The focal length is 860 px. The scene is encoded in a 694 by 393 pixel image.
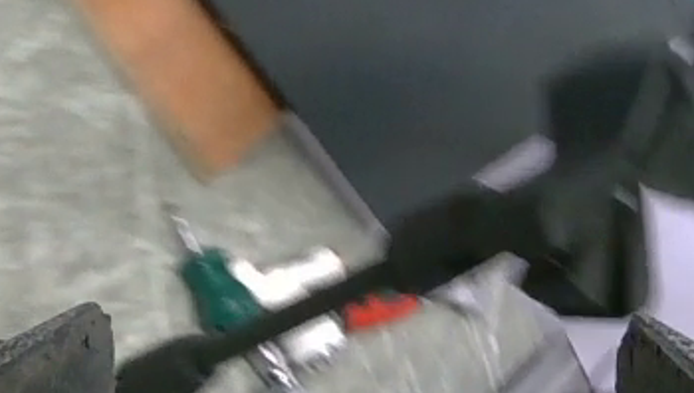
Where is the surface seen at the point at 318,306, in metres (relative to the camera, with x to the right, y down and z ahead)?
(-0.009, 0.035, 0.269)

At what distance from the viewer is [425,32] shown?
2.029 ft

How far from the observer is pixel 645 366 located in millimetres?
128

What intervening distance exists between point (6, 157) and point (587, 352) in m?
0.662

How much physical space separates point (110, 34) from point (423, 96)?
0.731ft

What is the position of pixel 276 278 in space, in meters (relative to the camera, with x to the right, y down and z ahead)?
(-0.045, 0.054, 0.560)

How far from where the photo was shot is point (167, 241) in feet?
1.732

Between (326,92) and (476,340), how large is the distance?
279 mm

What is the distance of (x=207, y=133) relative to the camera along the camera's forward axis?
0.580 m

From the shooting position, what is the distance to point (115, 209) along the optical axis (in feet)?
1.663

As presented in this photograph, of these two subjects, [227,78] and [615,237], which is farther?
[227,78]

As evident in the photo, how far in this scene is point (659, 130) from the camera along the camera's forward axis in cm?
22.3

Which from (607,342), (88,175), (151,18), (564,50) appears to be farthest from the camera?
(607,342)

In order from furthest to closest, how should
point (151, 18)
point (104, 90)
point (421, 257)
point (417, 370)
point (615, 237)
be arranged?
point (417, 370) > point (151, 18) > point (104, 90) > point (421, 257) > point (615, 237)

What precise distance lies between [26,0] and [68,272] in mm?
172

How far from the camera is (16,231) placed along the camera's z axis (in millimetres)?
450

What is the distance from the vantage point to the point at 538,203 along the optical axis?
19.4 cm

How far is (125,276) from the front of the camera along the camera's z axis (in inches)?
19.35

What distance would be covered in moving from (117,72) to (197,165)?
0.076 meters

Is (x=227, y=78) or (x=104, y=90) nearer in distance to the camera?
(x=104, y=90)

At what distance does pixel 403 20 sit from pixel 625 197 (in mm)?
430

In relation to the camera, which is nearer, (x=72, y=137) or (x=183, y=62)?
(x=72, y=137)

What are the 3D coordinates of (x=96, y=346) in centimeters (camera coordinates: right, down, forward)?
(-4.1, 2.5, 14.2)
